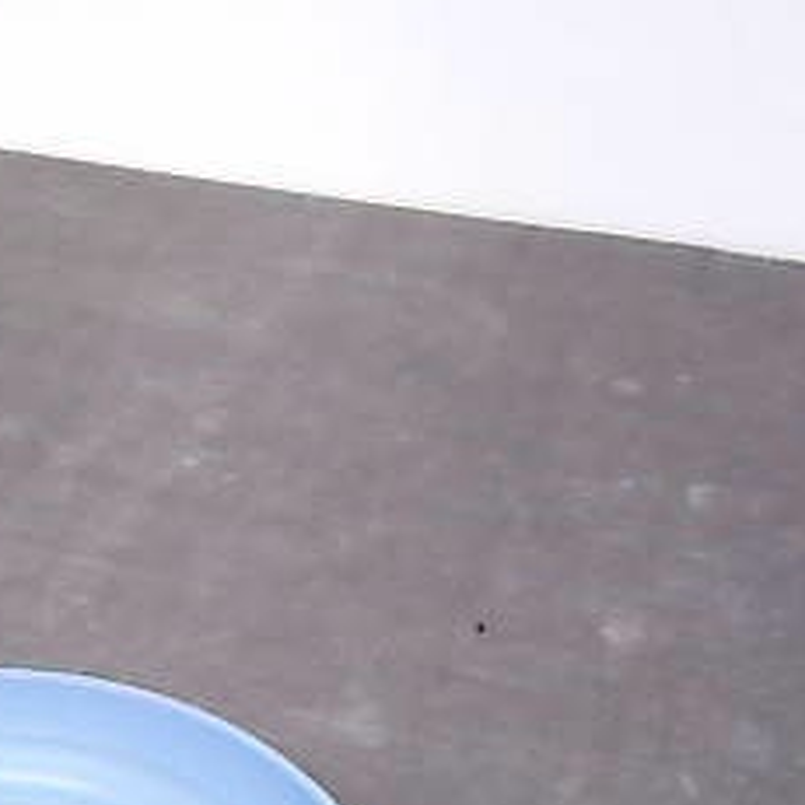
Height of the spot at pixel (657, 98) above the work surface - 60 millimetres.
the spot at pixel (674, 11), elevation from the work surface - 94 millimetres.
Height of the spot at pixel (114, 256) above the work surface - 0 millimetres.
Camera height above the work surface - 283 millimetres.
